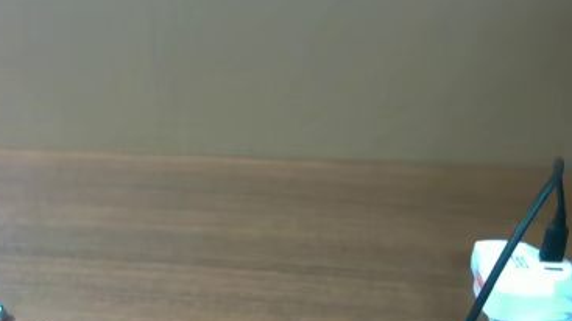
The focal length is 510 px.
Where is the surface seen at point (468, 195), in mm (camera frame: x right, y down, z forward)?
(202, 39, 553)

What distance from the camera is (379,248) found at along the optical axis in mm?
457

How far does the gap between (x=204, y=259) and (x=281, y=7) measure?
11.94 inches

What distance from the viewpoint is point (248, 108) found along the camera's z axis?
25.02 inches

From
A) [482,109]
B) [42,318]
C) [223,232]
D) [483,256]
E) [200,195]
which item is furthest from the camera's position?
[482,109]

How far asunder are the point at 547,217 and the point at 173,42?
458 millimetres

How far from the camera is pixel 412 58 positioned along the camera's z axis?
591 millimetres

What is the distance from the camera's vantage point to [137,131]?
662 mm

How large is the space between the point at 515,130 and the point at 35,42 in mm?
598

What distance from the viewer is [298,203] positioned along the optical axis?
539mm

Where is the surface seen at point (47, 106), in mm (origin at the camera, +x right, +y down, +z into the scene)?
(-307, -69, 658)

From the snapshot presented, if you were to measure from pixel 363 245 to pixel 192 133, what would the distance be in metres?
0.29

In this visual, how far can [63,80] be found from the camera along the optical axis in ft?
2.10

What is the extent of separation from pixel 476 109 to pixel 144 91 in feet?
1.34

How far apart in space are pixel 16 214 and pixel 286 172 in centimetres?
29.4

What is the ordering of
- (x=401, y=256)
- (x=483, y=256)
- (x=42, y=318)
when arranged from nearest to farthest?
(x=42, y=318)
(x=483, y=256)
(x=401, y=256)

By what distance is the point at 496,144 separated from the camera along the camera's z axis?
0.63 meters

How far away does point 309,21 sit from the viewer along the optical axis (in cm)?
58.4

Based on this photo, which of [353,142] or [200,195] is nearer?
[200,195]

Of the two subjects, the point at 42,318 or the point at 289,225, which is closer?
the point at 42,318

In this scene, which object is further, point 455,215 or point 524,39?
point 524,39

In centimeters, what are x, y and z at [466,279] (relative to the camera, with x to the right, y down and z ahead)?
(15.0, 9.9, 41.2)

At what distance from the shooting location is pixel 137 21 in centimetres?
60.2
